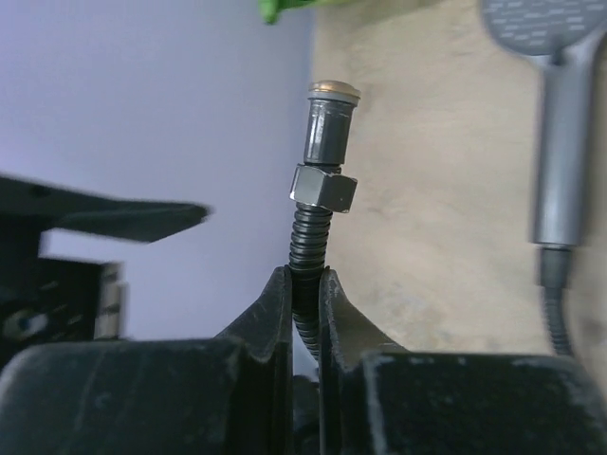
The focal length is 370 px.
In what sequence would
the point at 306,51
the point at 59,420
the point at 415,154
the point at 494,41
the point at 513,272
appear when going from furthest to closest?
the point at 306,51, the point at 415,154, the point at 513,272, the point at 494,41, the point at 59,420

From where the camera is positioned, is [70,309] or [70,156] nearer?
[70,309]

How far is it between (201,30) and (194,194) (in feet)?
0.80

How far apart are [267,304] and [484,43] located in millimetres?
326

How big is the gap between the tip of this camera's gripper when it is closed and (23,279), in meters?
0.15

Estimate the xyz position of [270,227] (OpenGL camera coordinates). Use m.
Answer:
(-0.072, 0.010, -0.670)

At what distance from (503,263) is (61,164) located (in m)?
0.56

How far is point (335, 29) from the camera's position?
53.5 cm

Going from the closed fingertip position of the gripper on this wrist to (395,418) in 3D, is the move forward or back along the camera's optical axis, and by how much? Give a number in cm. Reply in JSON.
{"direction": "back", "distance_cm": 11.3}

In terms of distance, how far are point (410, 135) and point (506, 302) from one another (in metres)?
0.20

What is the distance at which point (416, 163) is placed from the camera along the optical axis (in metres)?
0.40

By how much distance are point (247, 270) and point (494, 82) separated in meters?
0.49

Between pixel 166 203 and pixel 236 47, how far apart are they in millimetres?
478

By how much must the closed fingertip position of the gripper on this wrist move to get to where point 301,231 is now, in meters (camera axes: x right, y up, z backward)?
(-0.002, 0.018, 0.017)

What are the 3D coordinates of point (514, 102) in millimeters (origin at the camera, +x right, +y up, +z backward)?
(164, 105, -298)

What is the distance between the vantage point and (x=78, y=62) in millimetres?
492

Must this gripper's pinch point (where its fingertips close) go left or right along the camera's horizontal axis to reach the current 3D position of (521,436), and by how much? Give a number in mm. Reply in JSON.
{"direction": "right", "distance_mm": 18}

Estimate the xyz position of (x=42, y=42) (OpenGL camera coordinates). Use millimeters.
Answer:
(-343, 244, -471)

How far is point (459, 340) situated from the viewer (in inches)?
14.24

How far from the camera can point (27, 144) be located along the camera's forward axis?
488mm

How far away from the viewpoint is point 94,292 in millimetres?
221

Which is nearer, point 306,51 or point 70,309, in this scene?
point 70,309

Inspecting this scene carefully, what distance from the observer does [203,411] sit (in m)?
0.04

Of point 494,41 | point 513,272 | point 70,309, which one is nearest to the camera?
point 70,309

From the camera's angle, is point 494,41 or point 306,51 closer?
point 494,41

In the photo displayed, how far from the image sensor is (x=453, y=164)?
14.03 inches

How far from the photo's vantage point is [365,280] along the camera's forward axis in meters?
0.50
